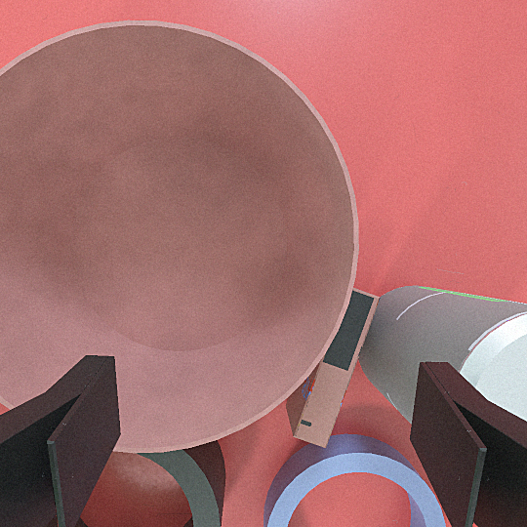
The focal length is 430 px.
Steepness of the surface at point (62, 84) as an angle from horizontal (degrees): 83°
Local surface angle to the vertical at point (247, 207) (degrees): 90°
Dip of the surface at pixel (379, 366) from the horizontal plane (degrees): 90°
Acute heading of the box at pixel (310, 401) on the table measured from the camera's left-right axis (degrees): 70°
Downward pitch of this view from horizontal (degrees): 88°
